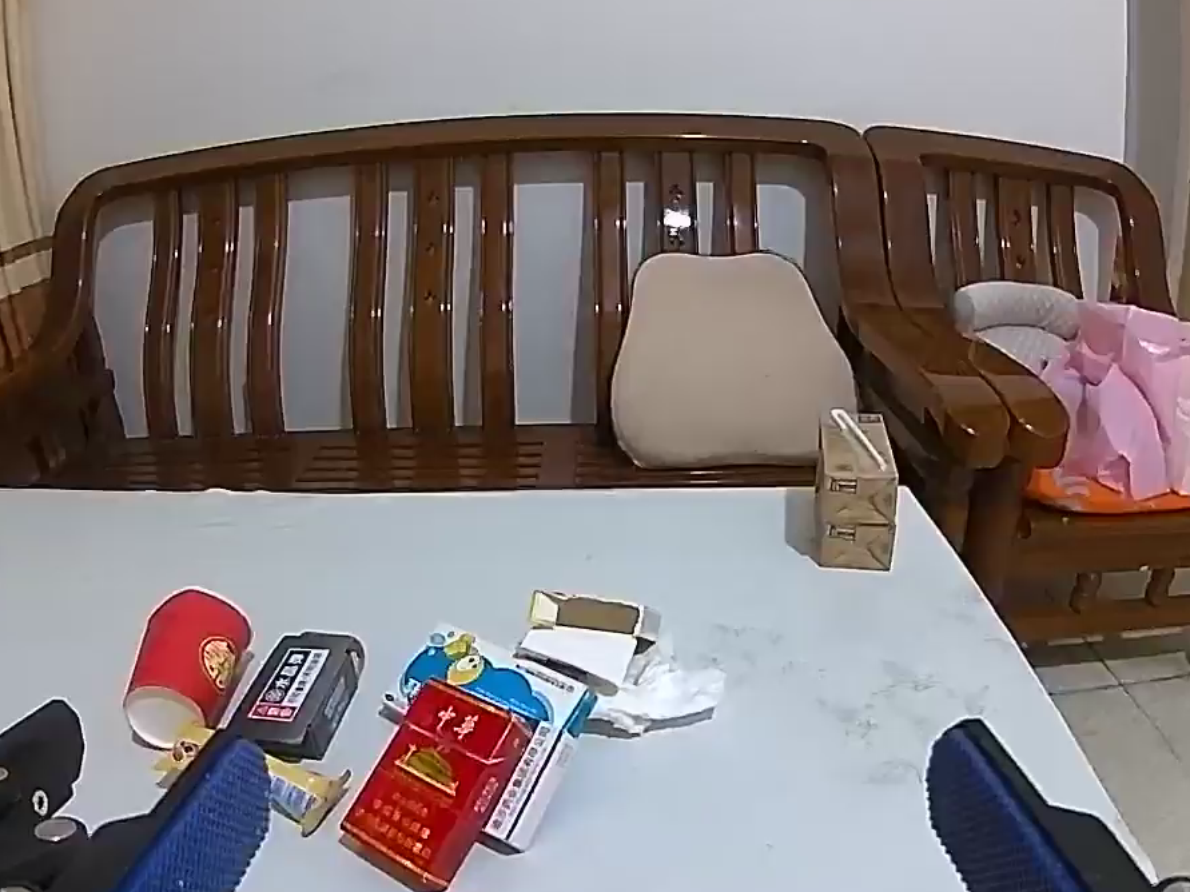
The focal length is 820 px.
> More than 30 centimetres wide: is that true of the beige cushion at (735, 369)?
Yes
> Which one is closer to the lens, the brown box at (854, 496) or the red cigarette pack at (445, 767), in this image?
Closer: the red cigarette pack
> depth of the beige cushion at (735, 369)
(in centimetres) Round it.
It's 131 centimetres away.
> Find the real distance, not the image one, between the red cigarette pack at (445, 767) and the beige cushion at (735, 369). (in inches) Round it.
41 inches or so.
